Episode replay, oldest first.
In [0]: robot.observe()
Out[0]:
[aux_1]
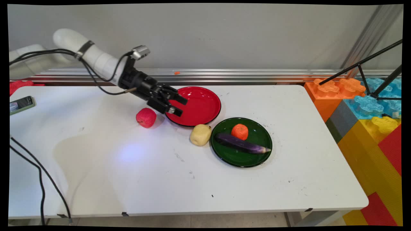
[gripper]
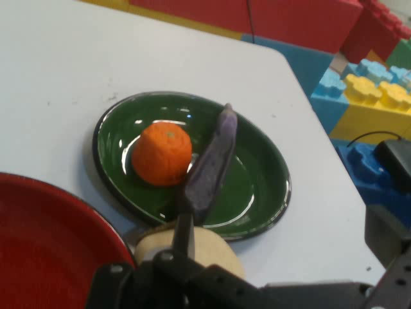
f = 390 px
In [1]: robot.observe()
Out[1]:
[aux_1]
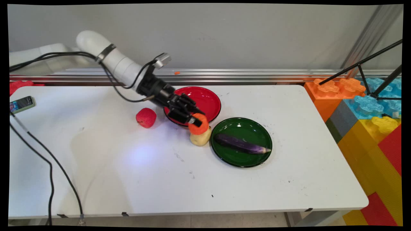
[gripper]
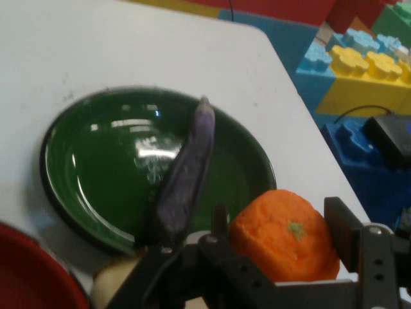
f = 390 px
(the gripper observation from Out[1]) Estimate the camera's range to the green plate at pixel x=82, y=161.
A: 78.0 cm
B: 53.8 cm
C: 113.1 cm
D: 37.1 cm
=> D
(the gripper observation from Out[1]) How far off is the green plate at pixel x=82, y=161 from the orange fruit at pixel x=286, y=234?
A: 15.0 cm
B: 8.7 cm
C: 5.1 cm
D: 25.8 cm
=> D
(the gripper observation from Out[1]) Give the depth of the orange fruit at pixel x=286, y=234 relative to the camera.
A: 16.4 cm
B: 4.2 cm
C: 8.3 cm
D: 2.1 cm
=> A
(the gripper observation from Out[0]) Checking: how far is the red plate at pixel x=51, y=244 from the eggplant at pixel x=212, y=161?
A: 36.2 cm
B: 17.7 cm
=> B
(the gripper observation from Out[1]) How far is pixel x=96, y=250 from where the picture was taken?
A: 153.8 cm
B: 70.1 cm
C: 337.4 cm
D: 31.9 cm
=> D
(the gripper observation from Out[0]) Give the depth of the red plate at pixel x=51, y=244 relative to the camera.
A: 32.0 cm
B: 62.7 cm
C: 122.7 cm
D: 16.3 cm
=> A
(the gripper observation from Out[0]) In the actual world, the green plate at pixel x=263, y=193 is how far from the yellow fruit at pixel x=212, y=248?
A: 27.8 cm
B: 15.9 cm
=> B
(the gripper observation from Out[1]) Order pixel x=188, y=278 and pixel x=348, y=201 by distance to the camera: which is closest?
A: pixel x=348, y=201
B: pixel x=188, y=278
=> B
